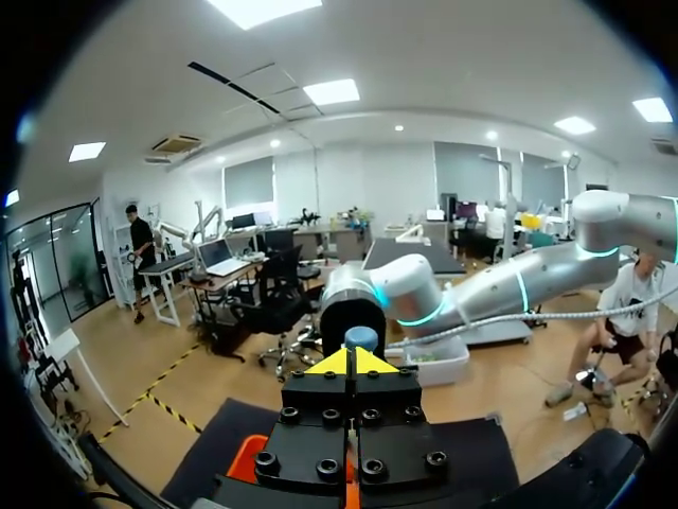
Point (198,267) vs point (466,225), which is nearer the lens? -> point (198,267)
Compute the norm of the vector from point (466,225) to point (473,368). Report lengths in m. Digits only. -> 3.23
What is the direct line distance between point (456,274) and point (224,97)? Report lengths in m. Digits only. -> 2.89
